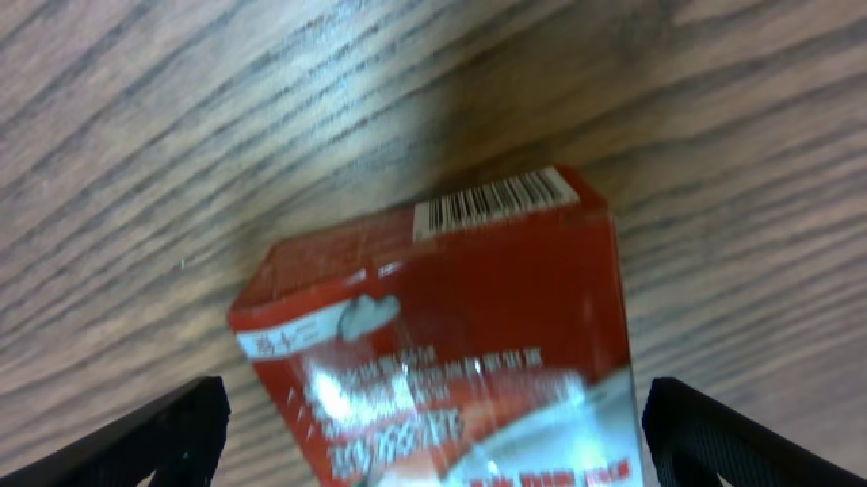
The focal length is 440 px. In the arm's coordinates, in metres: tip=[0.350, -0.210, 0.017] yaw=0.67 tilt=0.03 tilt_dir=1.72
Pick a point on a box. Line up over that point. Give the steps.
Box: pixel (426, 318)
Spot straight below the gripper: (428, 402)
Gap right in the picture ≈ -0.001 m
Gap up in the picture ≈ 0.025 m
Picture right, in the arm's axes = (cos(yaw), sin(yaw)) = (cos(0.67), sin(0.67)) = (0.784, 0.621)
Picture up, in the arm's axes = (-sin(yaw), cos(yaw)) = (-0.621, 0.784)
Move = gap right × picture right + gap up × picture up = -0.001 × (0.784, 0.621) + 0.025 × (-0.621, 0.784) = (-0.016, 0.019) m
Goal = tip + move = (0.350, -0.210) + (-0.016, 0.019) = (0.334, -0.191) m
Distance to move = √((-0.016)² + 0.019²) = 0.025 m
Lined up to begin with (within 0.02 m)? 0.025 ≥ 0.02, so no
